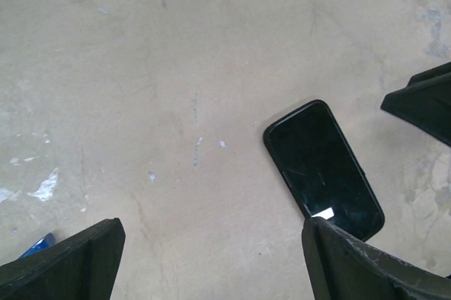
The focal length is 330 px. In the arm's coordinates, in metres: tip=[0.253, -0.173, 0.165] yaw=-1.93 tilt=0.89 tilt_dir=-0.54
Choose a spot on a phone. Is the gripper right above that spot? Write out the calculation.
Phone: pixel (308, 147)
Going straight down, the gripper lands at: (184, 203)
Gap right in the picture ≈ 0.117 m
Gap up in the picture ≈ 0.052 m
Picture right, in the arm's axes = (cos(yaw), sin(yaw)) = (cos(-1.93), sin(-1.93)) = (-0.352, -0.936)
Picture up, in the arm's axes = (-sin(yaw), cos(yaw)) = (0.936, -0.352)
Move = gap right · picture right + gap up · picture up = 0.117 · (-0.352, -0.936) + 0.052 · (0.936, -0.352) = (0.007, -0.128) m
Goal = tip + move = (0.253, -0.173) + (0.007, -0.128) = (0.260, -0.301) m
Distance to move = √(0.007² + (-0.128)²) = 0.128 m
Lined up (within 0.02 m)? 0.128 ≥ 0.02, so no
